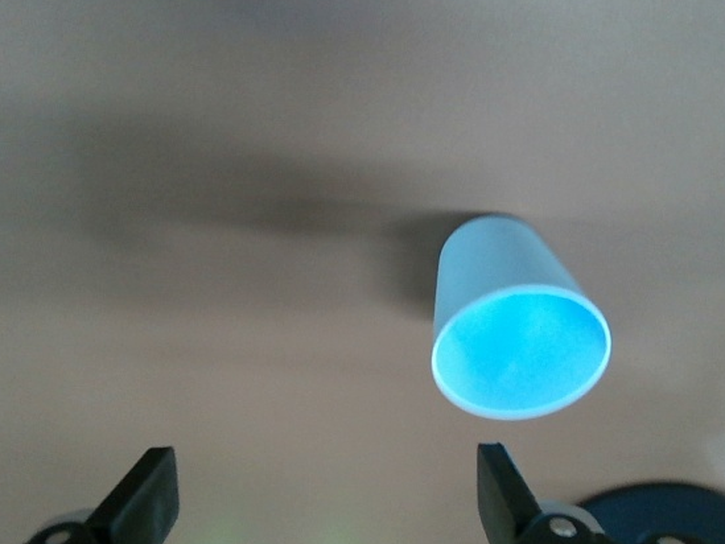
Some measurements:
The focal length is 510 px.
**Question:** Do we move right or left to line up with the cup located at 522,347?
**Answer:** Right.

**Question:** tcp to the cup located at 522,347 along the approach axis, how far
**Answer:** ~10.3 centimetres.

